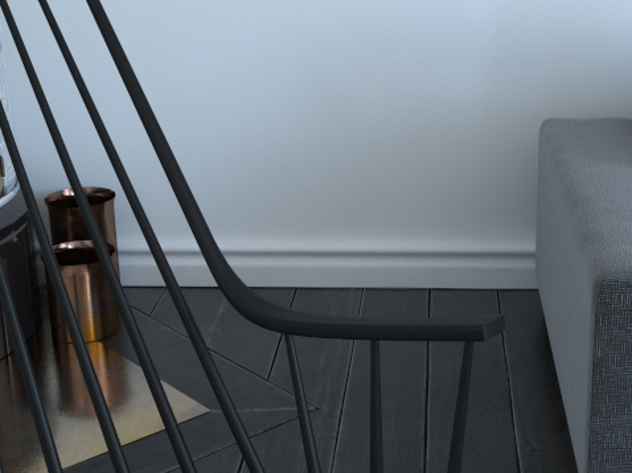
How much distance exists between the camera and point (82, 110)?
9.72 feet

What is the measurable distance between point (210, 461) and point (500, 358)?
735 mm

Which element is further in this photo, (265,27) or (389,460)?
(265,27)

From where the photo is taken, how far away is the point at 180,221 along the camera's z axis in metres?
3.04

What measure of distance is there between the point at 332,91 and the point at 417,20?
274mm

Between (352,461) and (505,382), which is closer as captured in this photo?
(352,461)

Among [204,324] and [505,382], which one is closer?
[505,382]

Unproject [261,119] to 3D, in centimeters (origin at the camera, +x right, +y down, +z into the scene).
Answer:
(-14, -30, 292)

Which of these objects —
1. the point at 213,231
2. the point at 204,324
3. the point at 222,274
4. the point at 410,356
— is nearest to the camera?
the point at 222,274

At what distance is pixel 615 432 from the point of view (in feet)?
6.04

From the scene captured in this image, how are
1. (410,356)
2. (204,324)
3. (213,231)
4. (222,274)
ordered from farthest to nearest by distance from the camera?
(213,231) > (204,324) > (410,356) > (222,274)

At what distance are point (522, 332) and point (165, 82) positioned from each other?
1.07 m

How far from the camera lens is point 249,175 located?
2977 mm

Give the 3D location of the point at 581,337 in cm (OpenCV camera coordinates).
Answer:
(44, 17, 192)

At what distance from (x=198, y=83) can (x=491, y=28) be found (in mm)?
737

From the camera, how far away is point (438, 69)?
2838mm

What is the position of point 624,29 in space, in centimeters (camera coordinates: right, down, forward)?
(74, -50, 276)

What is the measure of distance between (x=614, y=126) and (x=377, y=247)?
27.7 inches

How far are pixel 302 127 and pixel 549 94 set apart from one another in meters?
0.62

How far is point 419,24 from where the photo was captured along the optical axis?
280 centimetres

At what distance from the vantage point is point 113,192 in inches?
116

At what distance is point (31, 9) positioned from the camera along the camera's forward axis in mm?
2889

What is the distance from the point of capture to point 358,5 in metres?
2.81
